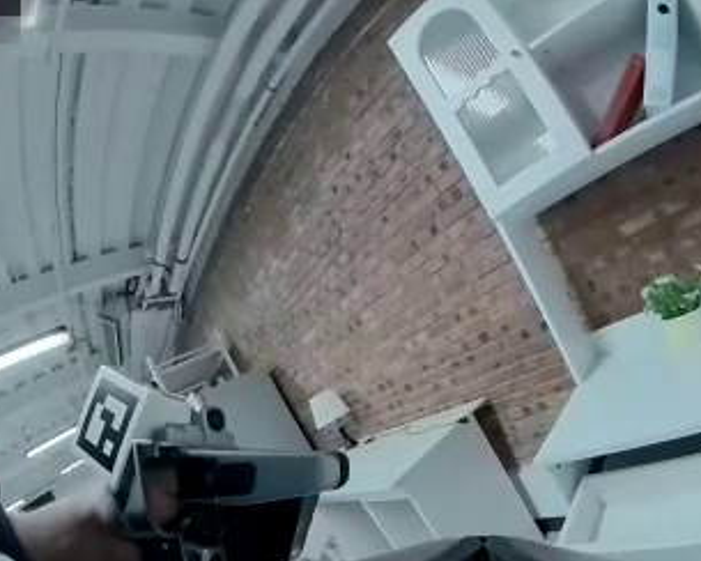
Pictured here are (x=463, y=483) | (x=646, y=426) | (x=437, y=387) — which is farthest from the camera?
(x=437, y=387)

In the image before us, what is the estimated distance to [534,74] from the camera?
0.731 metres

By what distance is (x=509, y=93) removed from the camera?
79.5 centimetres

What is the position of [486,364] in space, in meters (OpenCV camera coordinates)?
(0.538, 0.332, 1.307)

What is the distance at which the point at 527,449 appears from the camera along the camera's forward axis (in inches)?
47.46

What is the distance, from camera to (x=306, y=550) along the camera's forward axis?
1.439m

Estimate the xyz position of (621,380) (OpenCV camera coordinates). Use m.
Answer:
(0.611, 0.209, 0.603)

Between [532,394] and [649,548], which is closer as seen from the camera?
[649,548]

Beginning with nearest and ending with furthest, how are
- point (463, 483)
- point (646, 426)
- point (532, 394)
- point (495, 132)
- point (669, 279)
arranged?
point (646, 426)
point (669, 279)
point (495, 132)
point (463, 483)
point (532, 394)

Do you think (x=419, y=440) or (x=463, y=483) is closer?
(x=463, y=483)

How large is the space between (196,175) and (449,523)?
2270 millimetres

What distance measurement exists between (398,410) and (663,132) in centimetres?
165.0

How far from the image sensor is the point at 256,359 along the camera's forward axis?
2837 millimetres

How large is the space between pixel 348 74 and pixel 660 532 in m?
1.981

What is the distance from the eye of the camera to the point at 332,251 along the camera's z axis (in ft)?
6.171

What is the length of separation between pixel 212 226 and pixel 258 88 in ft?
4.124

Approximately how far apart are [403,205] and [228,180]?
133.5 centimetres

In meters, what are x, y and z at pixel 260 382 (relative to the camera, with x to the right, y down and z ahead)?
(-0.667, 0.702, 2.545)

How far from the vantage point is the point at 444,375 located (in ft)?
4.852

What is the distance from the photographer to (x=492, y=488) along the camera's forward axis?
1094mm

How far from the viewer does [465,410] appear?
50.73 inches

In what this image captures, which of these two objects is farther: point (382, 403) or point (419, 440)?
point (382, 403)

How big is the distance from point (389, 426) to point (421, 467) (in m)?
0.844
